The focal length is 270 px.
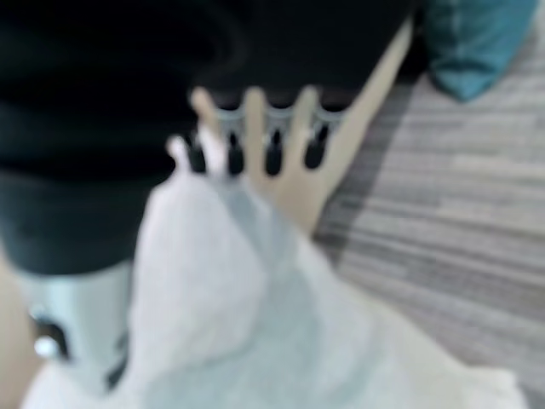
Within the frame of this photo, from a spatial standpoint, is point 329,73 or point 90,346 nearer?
point 329,73

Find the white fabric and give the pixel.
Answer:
(256,324)

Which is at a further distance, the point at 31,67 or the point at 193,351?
the point at 193,351

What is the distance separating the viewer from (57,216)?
81 millimetres

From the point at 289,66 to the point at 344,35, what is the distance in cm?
1.5

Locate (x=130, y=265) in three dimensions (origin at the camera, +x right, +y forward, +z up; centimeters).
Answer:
(-5.2, 10.9, -1.9)

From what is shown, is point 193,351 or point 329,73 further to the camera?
point 193,351

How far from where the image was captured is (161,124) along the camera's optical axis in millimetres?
64

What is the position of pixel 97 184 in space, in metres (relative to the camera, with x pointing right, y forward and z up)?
(-0.045, 0.075, 0.009)

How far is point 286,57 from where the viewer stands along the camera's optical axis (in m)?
0.07

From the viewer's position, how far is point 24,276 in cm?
9.5

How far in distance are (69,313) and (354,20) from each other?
0.13 metres

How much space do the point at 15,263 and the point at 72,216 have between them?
0.03 metres

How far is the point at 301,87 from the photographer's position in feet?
0.26

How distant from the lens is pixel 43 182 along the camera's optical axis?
7.1 centimetres

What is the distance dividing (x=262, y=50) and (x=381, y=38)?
3.2cm

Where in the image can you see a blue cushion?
(477, 43)

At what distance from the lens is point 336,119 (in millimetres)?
130

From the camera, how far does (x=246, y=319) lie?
0.17 meters
